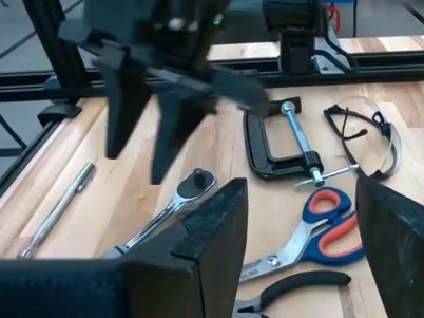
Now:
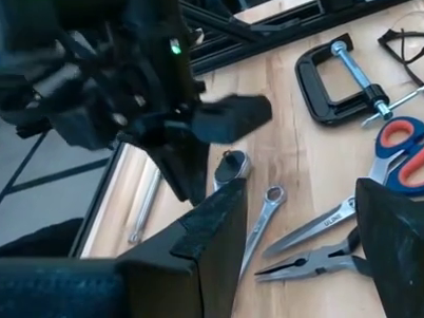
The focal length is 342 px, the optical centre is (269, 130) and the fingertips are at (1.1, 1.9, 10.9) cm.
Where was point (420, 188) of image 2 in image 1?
[335, 258]
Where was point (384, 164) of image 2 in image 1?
[308, 228]
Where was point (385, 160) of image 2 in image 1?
[310, 224]
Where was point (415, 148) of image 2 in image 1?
[337, 219]
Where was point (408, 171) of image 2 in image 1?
[328, 240]
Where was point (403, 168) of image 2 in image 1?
[324, 236]
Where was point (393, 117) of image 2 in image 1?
[324, 186]
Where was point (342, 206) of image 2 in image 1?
[261, 262]
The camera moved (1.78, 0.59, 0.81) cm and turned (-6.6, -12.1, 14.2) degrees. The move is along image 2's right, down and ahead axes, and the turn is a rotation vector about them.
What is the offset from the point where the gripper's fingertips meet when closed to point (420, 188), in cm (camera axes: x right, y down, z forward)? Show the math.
Match in image 1: (335, 258)
Lens distortion: small
With the camera's turn undone = (335, 258) rotated by (6.6, 12.1, -14.2) degrees = (437, 193)
Parallax in x = 437 - 420 = 17 px
Pixels from centre = 437 - 269 = 168 px
Depth = (focal length * move right - pixels from centre * move ahead) / parallax = (342 * 1.78 - 168 * 0.81) / 17 = (608.76 - 136.08) / 17 = 472.68 / 17 = 27.8 cm
Right of the camera = (x - centre x) * depth / focal length = (420 - 269) * 27.8 / 342 = 12.3 cm
Down from the camera = (y - centre y) * depth / focal length = (188 - 130) * 27.8 / 342 = 4.7 cm
Offset = (right, down, depth) - fingertips = (12.3, 4.7, 27.8) - (1.1, 1.9, 10.9) = (11.2, 2.8, 16.9) cm
Would the fingertips close on that exact spot? no
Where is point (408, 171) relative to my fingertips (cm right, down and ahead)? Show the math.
Match in image 1: (328, 240)
Lens distortion: small
With the camera's turn undone = (328, 240) rotated by (6.6, 12.1, -14.2) degrees = (425, 177)
Parallax in x = 425 - 408 = 17 px
Pixels from centre = 425 - 269 = 156 px
Depth = (focal length * move right - pixels from centre * move ahead) / parallax = (342 * 1.78 - 156 * 0.81) / 17 = (608.76 - 126.36) / 17 = 482.4 / 17 = 28.4 cm
Right of the camera = (x - centre x) * depth / focal length = (408 - 269) * 28.4 / 342 = 11.5 cm
Down from the camera = (y - centre y) * depth / focal length = (171 - 130) * 28.4 / 342 = 3.4 cm
Offset = (right, down, depth) - fingertips = (11.5, 3.4, 28.4) - (1.1, 1.9, 10.9) = (10.4, 1.5, 17.5) cm
Would the fingertips close on that exact spot? no
